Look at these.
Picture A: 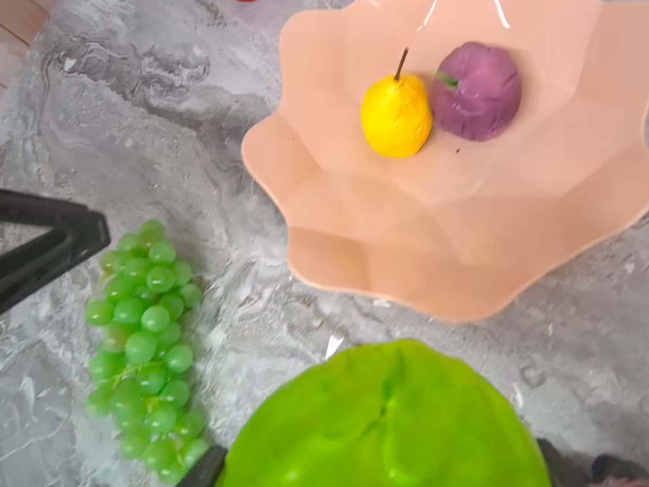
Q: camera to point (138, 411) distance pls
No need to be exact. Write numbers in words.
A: twenty-nine centimetres
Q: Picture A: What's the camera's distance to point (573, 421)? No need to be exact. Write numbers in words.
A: twenty-one centimetres
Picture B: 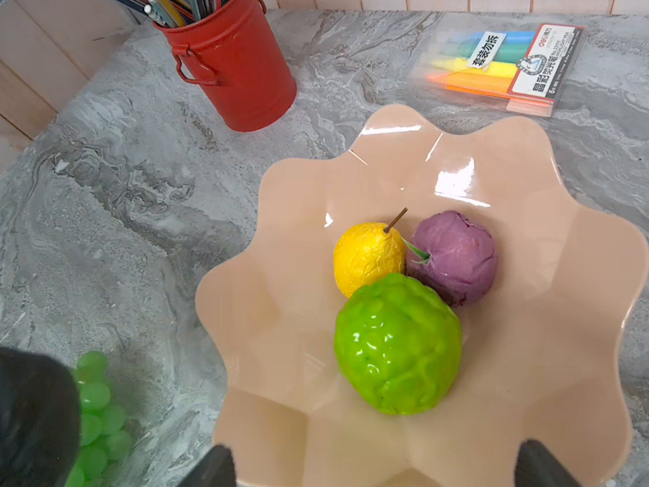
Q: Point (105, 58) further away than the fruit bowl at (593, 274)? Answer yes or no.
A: yes
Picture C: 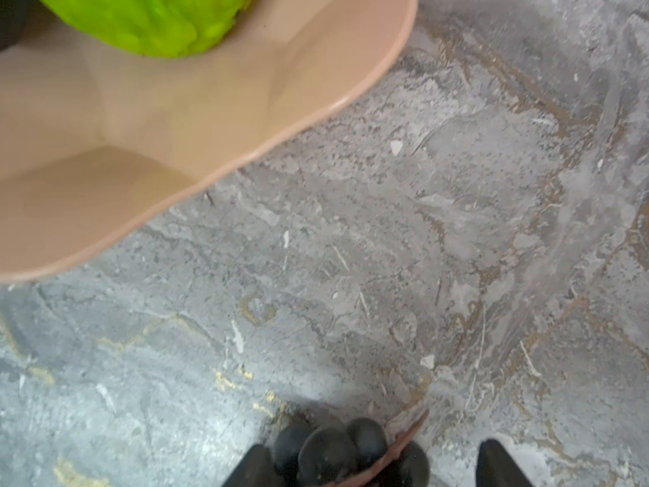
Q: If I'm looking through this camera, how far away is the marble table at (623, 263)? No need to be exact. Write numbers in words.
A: sixteen centimetres
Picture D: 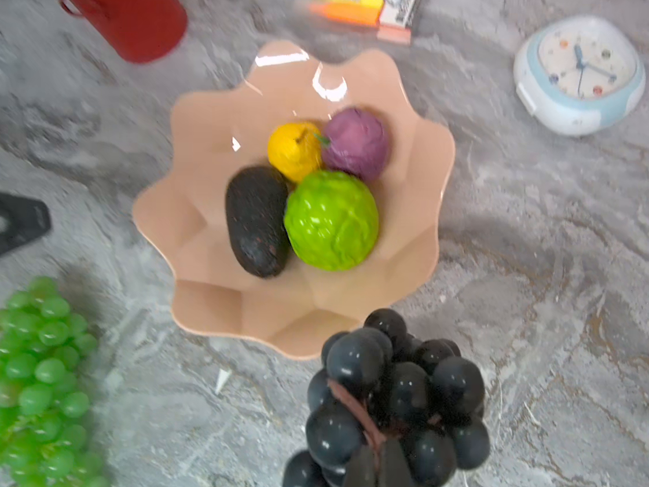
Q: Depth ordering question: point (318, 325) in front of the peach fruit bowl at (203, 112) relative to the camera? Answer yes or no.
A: yes
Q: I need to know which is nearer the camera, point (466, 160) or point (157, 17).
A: point (466, 160)
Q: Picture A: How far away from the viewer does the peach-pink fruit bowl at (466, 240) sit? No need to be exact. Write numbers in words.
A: twenty-four centimetres
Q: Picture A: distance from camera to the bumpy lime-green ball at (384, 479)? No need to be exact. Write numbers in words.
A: seven centimetres
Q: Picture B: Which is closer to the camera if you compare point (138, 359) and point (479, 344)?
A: point (479, 344)
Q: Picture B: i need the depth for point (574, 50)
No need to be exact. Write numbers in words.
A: thirty-one centimetres
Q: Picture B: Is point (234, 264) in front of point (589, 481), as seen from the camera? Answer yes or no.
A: no
